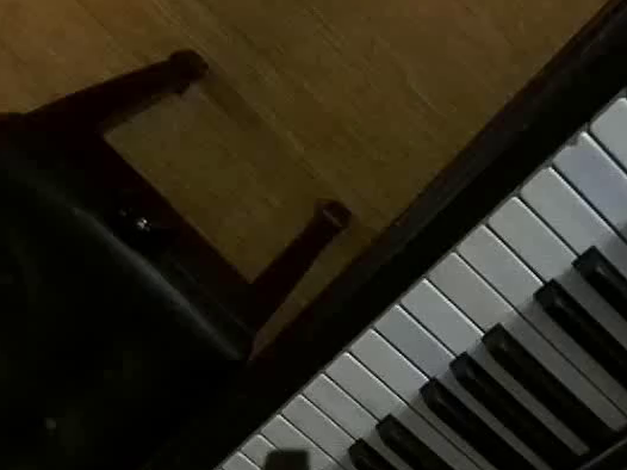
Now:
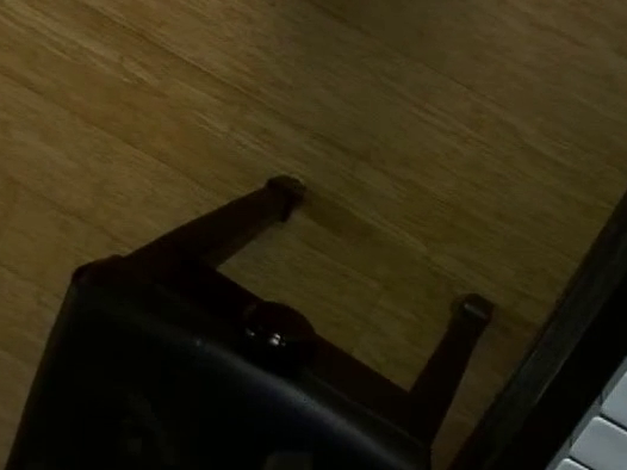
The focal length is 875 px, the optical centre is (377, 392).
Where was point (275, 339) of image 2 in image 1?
[142, 223]
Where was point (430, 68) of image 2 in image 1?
out of view
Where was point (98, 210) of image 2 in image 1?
[6, 28]
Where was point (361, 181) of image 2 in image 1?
[259, 74]
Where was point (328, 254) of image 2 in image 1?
[216, 131]
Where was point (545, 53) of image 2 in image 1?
[439, 10]
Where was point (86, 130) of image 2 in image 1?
out of view
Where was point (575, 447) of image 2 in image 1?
[305, 388]
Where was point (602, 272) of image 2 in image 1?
[350, 280]
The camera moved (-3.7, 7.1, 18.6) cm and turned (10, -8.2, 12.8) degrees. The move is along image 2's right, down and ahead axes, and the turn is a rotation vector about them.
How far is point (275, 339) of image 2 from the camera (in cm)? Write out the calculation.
Match in image 1: (142, 223)
Lens distortion: small
With the camera's turn undone = (142, 223) rotated by (-10, 8.2, -12.8) degrees = (260, 419)
Parallax in y = 419 - 339 = 80 px
Pixels from centre = 419 - 392 = 27 px
Depth = (focal length * move down - pixels from centre * move ahead) / parallax = (875 * 7.1 - 27 * 18.6) / 80 = (6212.5 - 502.2) / 80 = 5710.3 / 80 = 71.4 cm
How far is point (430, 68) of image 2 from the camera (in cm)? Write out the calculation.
Match in image 1: out of view, so can't triangulate
Estimated depth: about 104.9 cm
